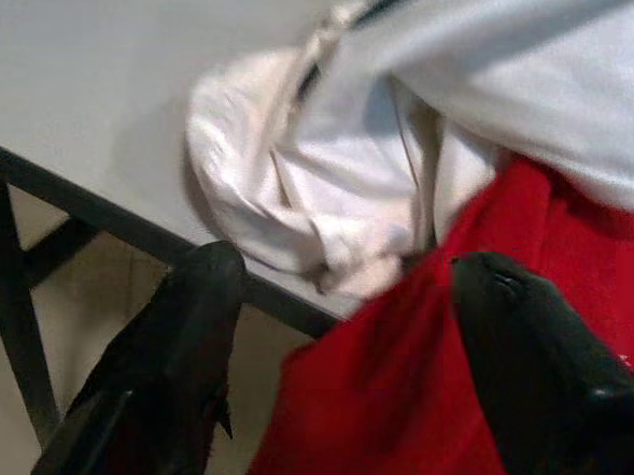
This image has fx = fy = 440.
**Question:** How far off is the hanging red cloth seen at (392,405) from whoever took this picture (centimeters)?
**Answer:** 12.7 cm

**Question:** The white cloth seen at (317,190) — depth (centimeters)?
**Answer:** 15.2 cm

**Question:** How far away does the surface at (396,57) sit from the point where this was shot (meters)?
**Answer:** 0.125 m

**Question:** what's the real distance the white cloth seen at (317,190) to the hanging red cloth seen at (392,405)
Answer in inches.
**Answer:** 2.9 in

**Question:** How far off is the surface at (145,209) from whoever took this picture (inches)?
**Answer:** 6.0 in

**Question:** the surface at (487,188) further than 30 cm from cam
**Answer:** No

